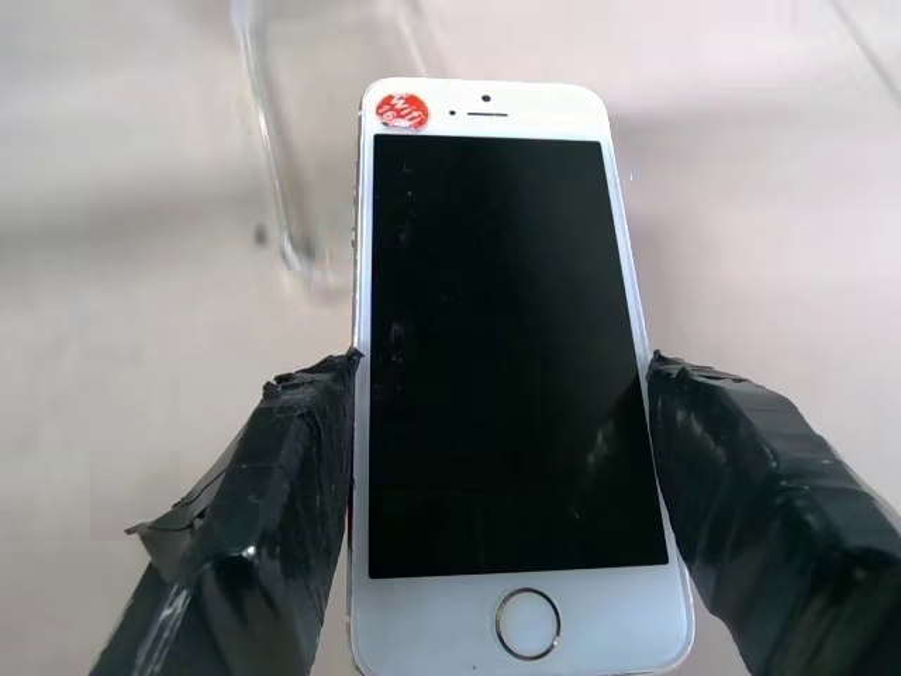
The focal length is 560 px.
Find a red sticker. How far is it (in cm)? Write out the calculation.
Location: (400, 106)
Edges: (376, 111), (428, 111)
Apparent size = 428 - 376 = 52 px
Real size ~ 1.2 cm
Distance = focal length * real size / apparent size = 560 * 1.2 / 52 = 12.9 cm
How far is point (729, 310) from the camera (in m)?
0.143
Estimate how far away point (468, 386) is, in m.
0.100
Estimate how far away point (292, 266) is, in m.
0.151
